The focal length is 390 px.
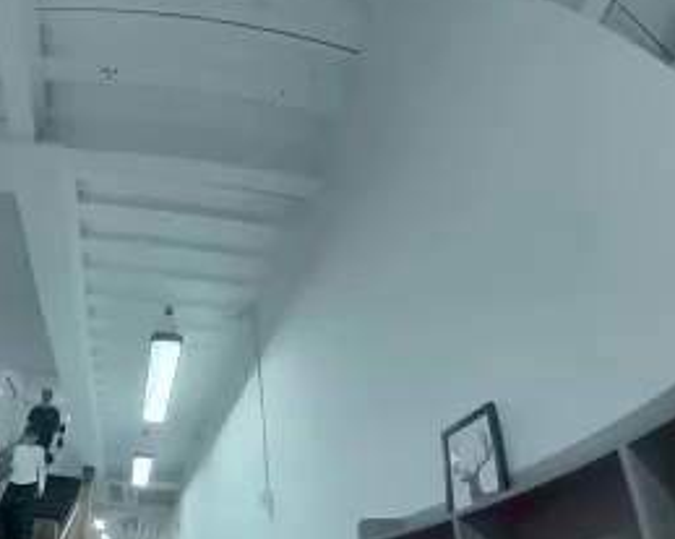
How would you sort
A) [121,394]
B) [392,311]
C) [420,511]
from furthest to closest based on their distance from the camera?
[121,394]
[392,311]
[420,511]

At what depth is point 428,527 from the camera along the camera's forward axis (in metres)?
0.68

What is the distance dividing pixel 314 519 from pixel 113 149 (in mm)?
1661

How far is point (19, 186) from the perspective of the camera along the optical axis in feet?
4.50

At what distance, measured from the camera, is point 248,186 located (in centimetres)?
173.9

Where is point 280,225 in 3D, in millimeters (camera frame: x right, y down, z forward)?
(-297, -242, 2203)

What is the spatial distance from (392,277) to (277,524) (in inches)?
46.83

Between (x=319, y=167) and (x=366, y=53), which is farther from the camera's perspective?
(x=319, y=167)

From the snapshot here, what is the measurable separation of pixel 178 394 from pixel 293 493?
2.06m

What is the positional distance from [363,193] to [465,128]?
0.50 m

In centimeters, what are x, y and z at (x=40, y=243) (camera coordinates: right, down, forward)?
(-139.5, -21.7, 158.9)

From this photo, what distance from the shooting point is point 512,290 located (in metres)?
0.84

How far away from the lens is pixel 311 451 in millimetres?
1439

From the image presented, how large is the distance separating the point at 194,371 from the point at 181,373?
0.11 meters

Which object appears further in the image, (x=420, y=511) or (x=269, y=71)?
(x=269, y=71)

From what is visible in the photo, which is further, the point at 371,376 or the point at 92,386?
the point at 92,386

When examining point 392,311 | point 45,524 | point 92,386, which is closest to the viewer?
point 392,311

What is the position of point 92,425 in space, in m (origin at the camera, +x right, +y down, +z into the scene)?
(-2.183, 1.385, 2.914)

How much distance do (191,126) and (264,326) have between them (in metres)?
1.18

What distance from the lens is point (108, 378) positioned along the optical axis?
281.2 cm

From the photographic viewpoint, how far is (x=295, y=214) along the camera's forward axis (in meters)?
2.12

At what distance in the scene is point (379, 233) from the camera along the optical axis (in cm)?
135.8

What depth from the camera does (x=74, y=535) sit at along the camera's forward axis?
2537 millimetres
